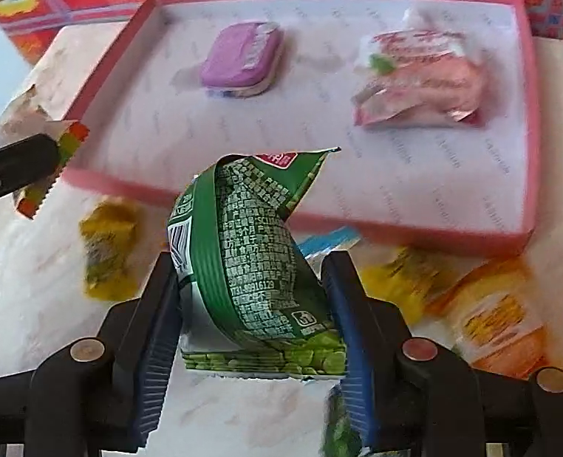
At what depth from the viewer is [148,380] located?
80mm

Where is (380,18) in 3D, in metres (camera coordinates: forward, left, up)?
(0.282, -0.070, 0.141)

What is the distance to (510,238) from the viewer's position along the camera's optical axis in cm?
17.2

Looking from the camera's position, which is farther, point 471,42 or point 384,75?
point 471,42

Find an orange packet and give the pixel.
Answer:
(500, 317)

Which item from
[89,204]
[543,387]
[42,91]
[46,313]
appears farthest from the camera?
[42,91]

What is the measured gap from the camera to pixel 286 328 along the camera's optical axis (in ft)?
0.321

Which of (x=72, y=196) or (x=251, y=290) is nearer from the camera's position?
(x=251, y=290)

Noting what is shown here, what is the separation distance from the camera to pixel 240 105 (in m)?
0.278

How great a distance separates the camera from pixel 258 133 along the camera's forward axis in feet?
0.870

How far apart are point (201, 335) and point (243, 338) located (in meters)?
0.013

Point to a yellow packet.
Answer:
(108,250)

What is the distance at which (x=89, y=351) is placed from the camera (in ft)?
0.260

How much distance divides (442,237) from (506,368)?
62mm

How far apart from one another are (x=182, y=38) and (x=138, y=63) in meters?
0.041

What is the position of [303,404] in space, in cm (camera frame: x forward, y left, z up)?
(19.2, -1.0, -7.9)

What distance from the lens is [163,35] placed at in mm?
336

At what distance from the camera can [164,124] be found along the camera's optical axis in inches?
11.39

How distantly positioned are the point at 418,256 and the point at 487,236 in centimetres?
3.2

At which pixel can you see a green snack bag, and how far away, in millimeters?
(256, 265), 99 millimeters
